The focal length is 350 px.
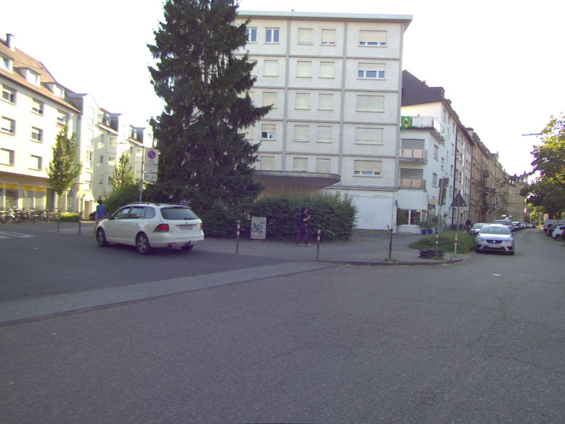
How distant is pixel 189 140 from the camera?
16464 millimetres

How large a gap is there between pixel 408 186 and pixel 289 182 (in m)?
12.5

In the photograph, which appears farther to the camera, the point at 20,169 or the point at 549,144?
the point at 549,144

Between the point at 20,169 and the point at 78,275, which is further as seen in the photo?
the point at 20,169

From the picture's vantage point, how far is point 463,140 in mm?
57750

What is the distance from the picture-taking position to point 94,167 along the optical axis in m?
46.2

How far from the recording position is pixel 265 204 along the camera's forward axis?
17001 mm

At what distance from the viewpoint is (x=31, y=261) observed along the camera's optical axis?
26.5ft

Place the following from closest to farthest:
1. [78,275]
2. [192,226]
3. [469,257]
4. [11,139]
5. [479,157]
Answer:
[78,275] → [192,226] → [469,257] → [11,139] → [479,157]

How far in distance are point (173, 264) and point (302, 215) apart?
313 inches

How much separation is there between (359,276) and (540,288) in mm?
3710

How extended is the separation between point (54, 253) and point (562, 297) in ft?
38.3

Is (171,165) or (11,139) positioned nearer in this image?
(171,165)

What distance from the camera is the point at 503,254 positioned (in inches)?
611

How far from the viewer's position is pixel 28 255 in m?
8.78

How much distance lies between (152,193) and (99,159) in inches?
1480

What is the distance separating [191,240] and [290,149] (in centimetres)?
2329

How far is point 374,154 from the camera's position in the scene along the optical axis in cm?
3250

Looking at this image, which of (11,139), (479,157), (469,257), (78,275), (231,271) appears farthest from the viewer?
(479,157)

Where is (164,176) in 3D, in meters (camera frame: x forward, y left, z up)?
(17.68, 6.02, 1.76)

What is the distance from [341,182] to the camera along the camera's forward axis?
107 feet

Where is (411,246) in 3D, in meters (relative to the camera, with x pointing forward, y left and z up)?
(17.85, -6.59, -1.68)

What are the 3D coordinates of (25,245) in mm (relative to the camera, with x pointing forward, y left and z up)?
(10848, 8079, -1007)
